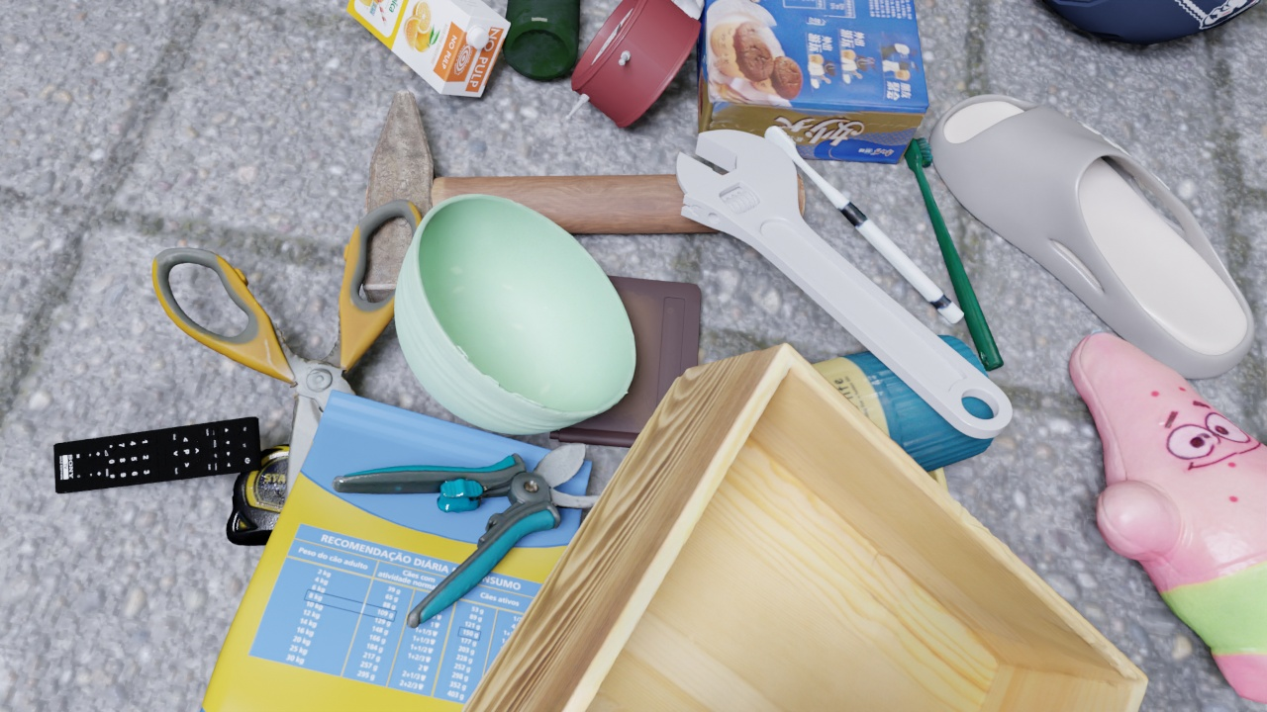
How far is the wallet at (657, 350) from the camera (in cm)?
59.2
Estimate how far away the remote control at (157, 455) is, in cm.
52.0
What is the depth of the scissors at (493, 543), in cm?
45.9
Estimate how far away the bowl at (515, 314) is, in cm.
53.3
